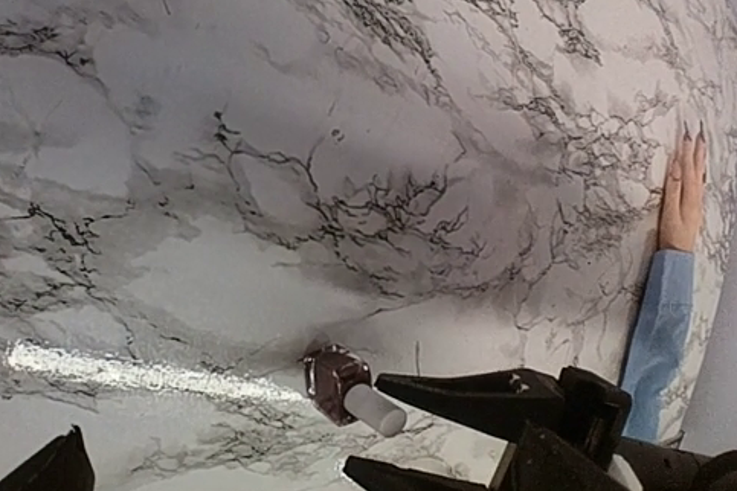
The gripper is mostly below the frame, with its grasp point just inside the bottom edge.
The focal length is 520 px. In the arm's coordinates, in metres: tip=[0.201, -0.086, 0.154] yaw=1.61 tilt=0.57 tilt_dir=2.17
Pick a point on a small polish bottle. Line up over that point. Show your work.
Small polish bottle: at (341, 391)
Where the gripper would land: (144, 281)
Offset right in the image ≈ 0.084 m
Offset up in the image ≈ -0.059 m
Image right, in the arm's axes = (cos(yaw), sin(yaw)) = (cos(1.61), sin(1.61)) = (-0.039, 0.999)
Image up, in the arm's axes = (-sin(yaw), cos(yaw)) = (-0.999, -0.039)
Move = offset right × image right + offset up × image up = 0.084 × (-0.039, 0.999) + (-0.059) × (-0.999, -0.039) = (0.056, 0.086) m
Goal = tip + move = (0.201, -0.086) + (0.056, 0.086) = (0.257, 0.000) m
Distance to move = √(0.056² + 0.086²) = 0.103 m
Lined up before the move (within 0.02 m)? 0.103 ≥ 0.02, so no
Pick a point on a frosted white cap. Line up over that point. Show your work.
Frosted white cap: at (385, 417)
Where the gripper would land: (144, 281)
Offset right in the image ≈ 0.088 m
Offset up in the image ≈ -0.060 m
Image right, in the arm's axes = (cos(yaw), sin(yaw)) = (cos(1.61), sin(1.61)) = (-0.039, 0.999)
Image up, in the arm's axes = (-sin(yaw), cos(yaw)) = (-0.999, -0.039)
Move = offset right × image right + offset up × image up = 0.088 × (-0.039, 0.999) + (-0.060) × (-0.999, -0.039) = (0.057, 0.090) m
Goal = tip + move = (0.201, -0.086) + (0.057, 0.090) = (0.258, 0.004) m
Distance to move = √(0.057² + 0.090²) = 0.107 m
Lined up before the move (within 0.02 m)? 0.107 ≥ 0.02, so no
